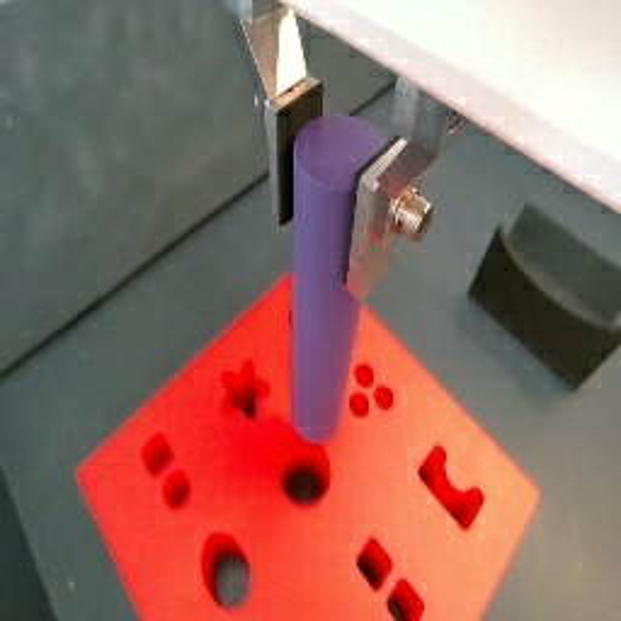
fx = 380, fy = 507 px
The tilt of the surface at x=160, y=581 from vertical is 89°.
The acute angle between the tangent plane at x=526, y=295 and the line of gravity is 0°.
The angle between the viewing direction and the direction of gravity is 37°.
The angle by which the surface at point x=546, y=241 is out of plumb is 37°.
